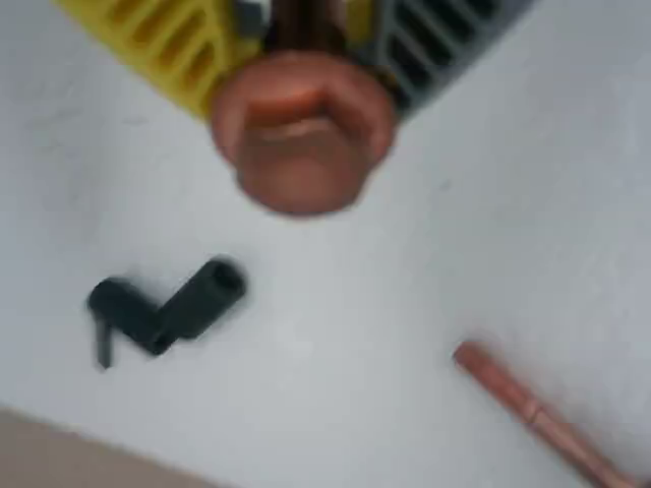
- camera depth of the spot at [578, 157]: 11.6 inches.
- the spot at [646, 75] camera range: 11.3 inches.
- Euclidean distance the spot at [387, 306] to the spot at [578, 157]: 6.0 inches.
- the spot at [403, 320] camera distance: 12.0 inches.
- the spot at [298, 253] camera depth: 12.0 inches.
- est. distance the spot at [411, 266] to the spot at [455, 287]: 1.2 inches.
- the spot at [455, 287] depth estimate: 11.9 inches.
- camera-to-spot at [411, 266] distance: 12.0 inches.
